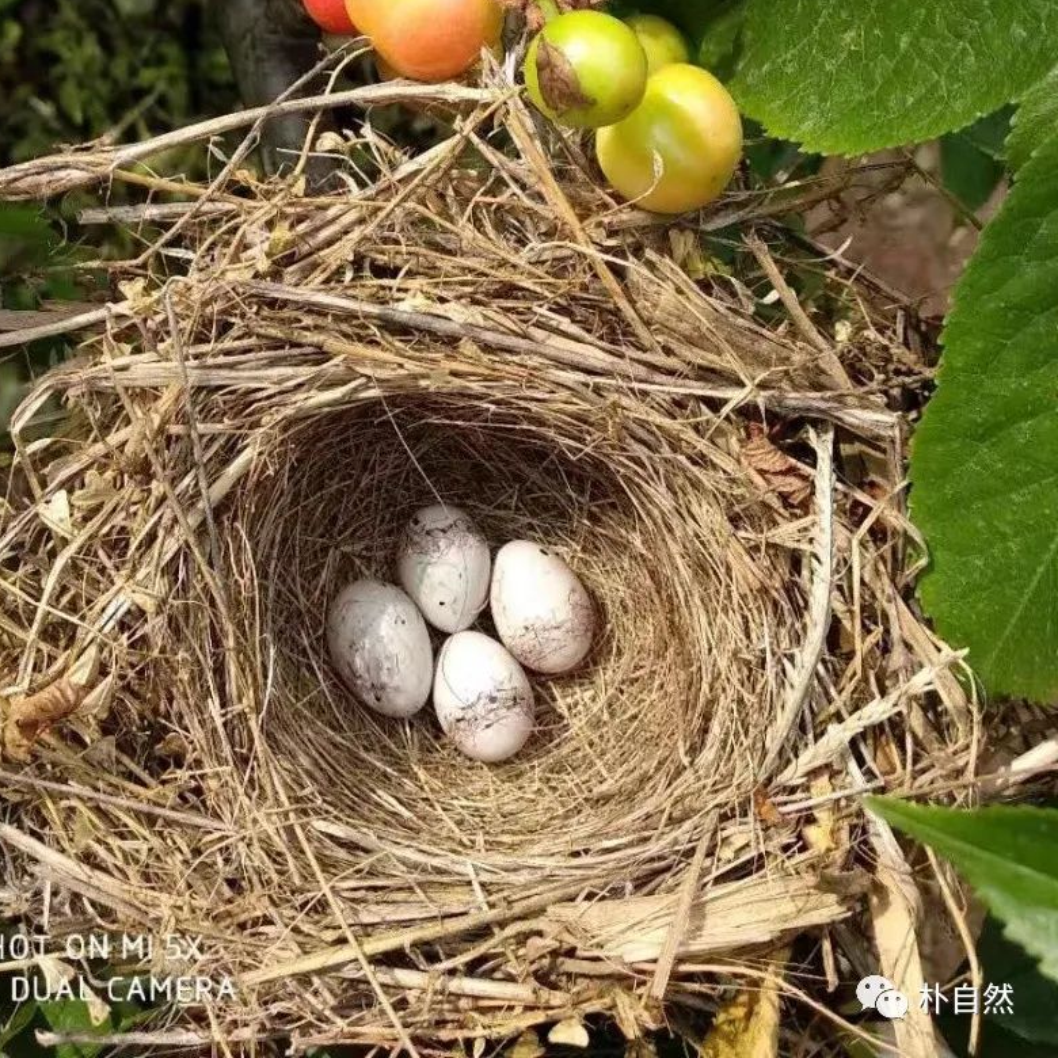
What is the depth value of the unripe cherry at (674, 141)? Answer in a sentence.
The unripe cherry at (674, 141) lies at roughly 28.3 cm from the camera.
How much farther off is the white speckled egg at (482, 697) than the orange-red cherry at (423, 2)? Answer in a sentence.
With the orange-red cherry at (423, 2) set to zero depth, the white speckled egg at (482, 697) sits at 8.1 cm.
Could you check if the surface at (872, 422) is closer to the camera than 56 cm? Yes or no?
yes
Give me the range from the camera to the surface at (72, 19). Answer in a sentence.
Seen from the camera, the surface at (72, 19) lies at a depth of 48.7 cm.
